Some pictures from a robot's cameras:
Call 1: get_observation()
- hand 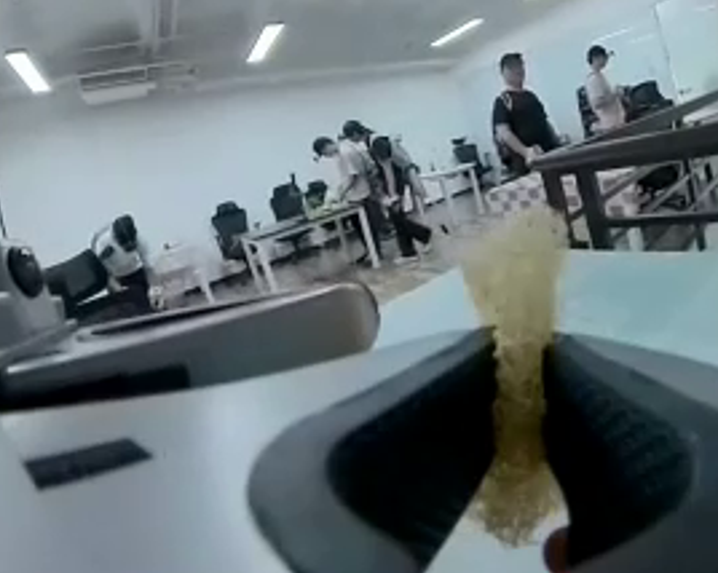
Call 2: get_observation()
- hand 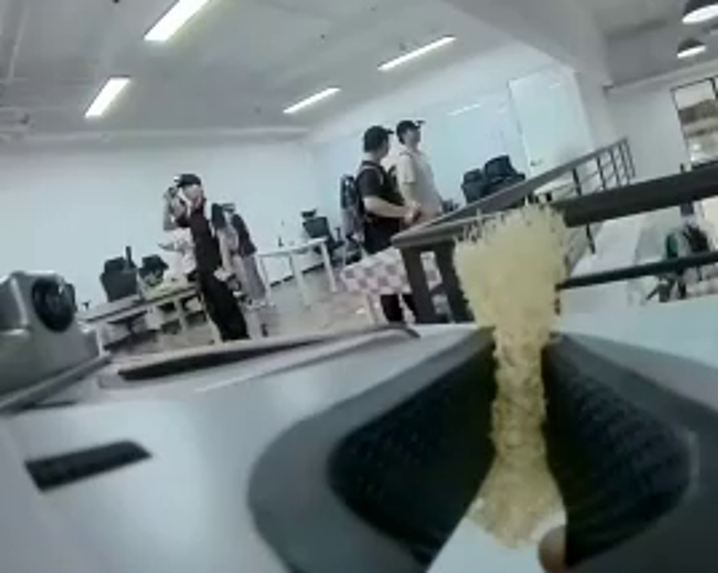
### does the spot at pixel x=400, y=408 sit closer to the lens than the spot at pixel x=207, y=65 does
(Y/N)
Y.

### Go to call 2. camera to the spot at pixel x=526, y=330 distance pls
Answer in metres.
0.10 m.

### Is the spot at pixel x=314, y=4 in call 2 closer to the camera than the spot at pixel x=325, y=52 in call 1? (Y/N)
Y.

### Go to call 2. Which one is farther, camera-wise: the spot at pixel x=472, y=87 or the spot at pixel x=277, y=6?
The spot at pixel x=472, y=87.

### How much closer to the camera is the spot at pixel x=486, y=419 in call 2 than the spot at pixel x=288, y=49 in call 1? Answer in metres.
5.01 m.

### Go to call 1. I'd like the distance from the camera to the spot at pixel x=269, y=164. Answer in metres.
5.65 m.

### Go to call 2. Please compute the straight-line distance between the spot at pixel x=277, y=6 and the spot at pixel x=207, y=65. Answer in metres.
1.56 m.

